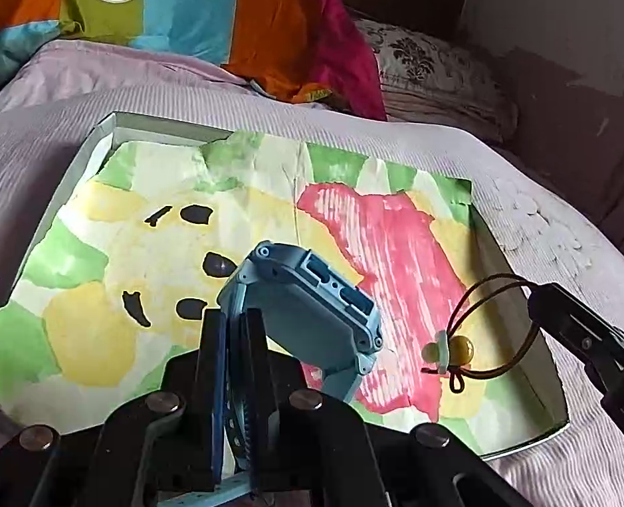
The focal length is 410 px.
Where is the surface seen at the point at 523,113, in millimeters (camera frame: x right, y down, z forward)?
(768, -459, 1241)

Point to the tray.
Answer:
(533, 339)

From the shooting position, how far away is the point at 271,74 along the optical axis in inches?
39.85

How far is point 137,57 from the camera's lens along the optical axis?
2.633 ft

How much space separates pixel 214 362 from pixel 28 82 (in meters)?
0.78

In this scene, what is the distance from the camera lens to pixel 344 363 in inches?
5.33

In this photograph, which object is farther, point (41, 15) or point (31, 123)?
point (41, 15)

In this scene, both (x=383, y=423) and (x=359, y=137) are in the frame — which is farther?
(x=359, y=137)

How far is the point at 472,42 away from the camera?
1.46 meters

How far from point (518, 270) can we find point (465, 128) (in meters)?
0.92

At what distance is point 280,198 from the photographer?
1.034 feet

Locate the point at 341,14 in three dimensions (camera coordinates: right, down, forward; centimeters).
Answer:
(11.6, -70.3, 107.6)

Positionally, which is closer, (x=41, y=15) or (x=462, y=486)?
(x=462, y=486)

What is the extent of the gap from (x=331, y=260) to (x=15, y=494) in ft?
0.87

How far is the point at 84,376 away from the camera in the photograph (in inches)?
6.67

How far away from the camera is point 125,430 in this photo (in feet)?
0.21

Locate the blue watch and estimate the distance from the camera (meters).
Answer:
(307, 309), 0.134 meters

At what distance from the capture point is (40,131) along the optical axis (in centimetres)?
28.5

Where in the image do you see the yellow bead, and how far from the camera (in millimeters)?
[463,349], 280 millimeters

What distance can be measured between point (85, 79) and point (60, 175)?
59.8 cm
